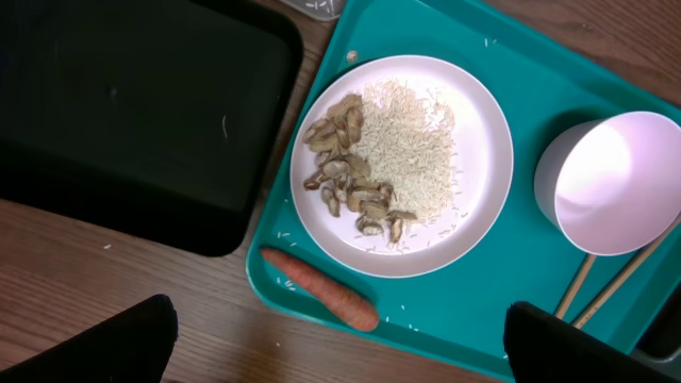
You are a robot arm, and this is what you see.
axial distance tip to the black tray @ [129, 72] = 20.5 centimeters
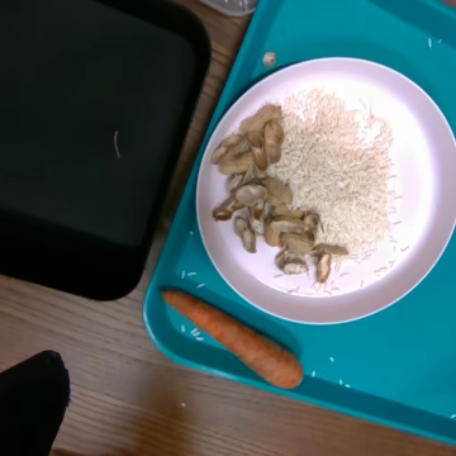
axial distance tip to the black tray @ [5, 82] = 20.2 centimeters
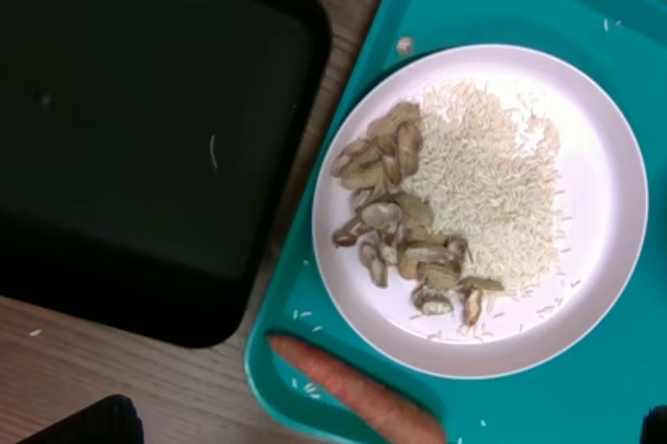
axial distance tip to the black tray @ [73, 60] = 20.6 centimeters
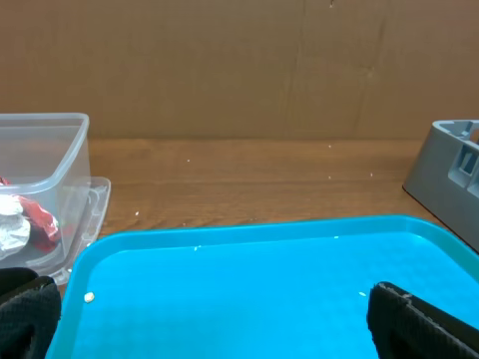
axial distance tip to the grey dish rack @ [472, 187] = 26.7 centimeters
